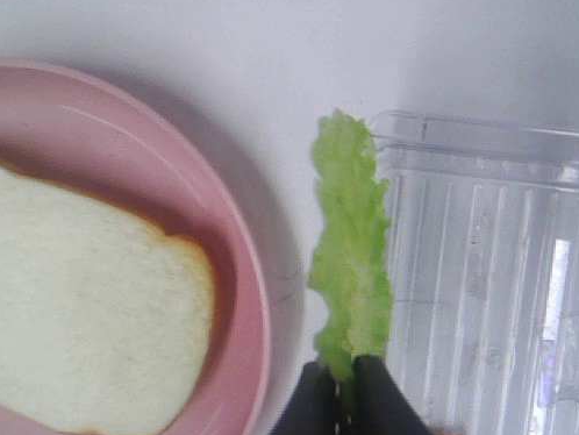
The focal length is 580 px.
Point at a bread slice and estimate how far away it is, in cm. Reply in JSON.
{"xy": [88, 304], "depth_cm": 24.0}
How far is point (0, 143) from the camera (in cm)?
25.4
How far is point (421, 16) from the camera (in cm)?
25.0
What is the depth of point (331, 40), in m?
0.25
